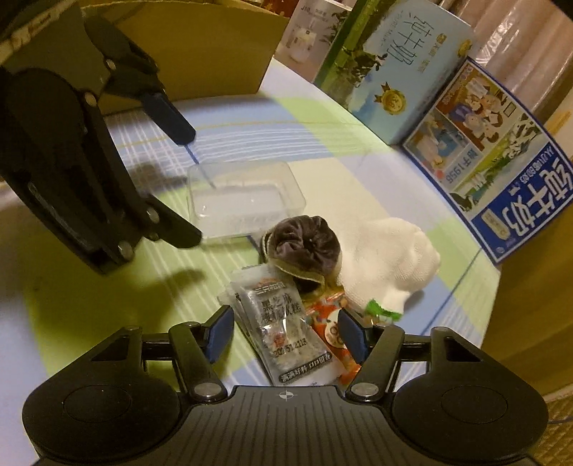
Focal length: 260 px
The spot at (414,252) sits 7.4 inches from the camera.
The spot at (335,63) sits 16.3 inches from the camera.
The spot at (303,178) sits 10.4 inches from the camera.
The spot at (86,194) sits 2.8 inches from the camera.
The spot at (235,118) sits 11.2 inches from the camera.
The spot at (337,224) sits 9.6 inches from the camera.
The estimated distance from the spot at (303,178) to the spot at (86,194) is 8.5 inches.
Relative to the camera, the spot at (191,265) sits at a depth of 6.5 inches.
